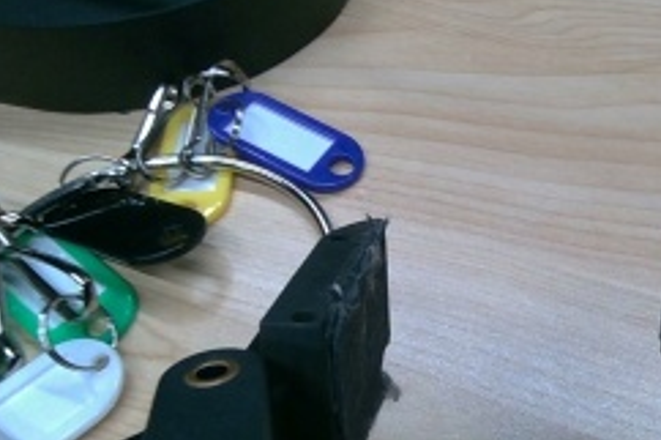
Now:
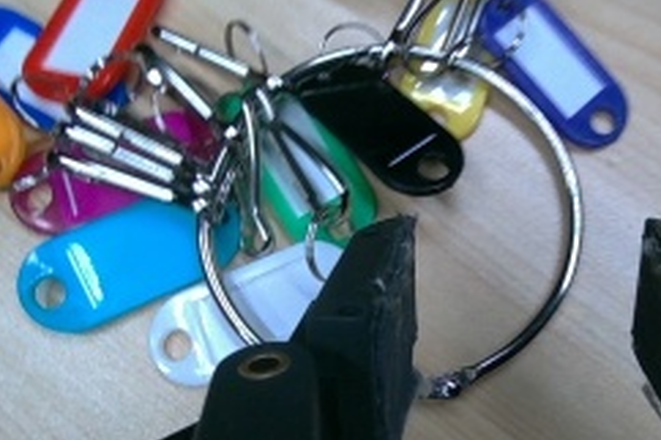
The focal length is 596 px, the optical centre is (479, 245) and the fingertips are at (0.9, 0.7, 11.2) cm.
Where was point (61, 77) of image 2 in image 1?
out of view
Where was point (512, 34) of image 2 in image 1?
[233, 123]
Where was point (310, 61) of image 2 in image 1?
[49, 195]
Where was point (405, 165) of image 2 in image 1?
[147, 243]
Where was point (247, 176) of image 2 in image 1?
out of view
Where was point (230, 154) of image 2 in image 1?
out of view
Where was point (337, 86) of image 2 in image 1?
[87, 212]
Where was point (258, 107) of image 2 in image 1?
out of view
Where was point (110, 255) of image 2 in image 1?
out of view
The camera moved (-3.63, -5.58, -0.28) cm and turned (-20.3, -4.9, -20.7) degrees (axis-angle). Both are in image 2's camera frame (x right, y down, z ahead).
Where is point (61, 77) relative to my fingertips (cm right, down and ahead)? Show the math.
Same point in image 1: out of view, so can't triangulate
Estimated depth ≈ 13.6 cm
Right of the camera ≈ -9.7 cm
Down from the camera ≈ -3.9 cm
Offset = (right, down, depth) - fingertips = (-9.7, -3.9, 13.6) - (0.9, 0.7, 11.2) = (-10.6, -4.6, 2.4) cm
Between the fingers? no
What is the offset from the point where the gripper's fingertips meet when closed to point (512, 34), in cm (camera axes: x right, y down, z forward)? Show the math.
Same point in image 1: (233, 123)
Lens distortion: small
Corrected for the turn = (233, 123) rotated by (20.3, 4.9, 20.7) degrees = (361, -201)
Disparity in y = -201 - 34 = -235 px
Pixels from centre = -201 - 245 = -446 px
Depth = (focal length * move down - pixels from centre * move ahead) / disparity = (596 * (-5.58) - (-446) * (-0.28)) / (-235) = (-3325.68 - 124.88) / (-235) = -3450.56 / (-235) = 14.7 cm
Right of the camera = (x - centre x) * depth / focal length = (512 - 479) * 14.7 / 596 = 0.8 cm
Down from the camera = (y - centre y) * depth / focal length = (34 - 245) * 14.7 / 596 = -5.2 cm
Offset = (right, down, depth) - fingertips = (0.8, -5.2, 14.7) - (0.9, 0.7, 11.2) = (-0.1, -5.9, 3.5) cm
Between the fingers? no
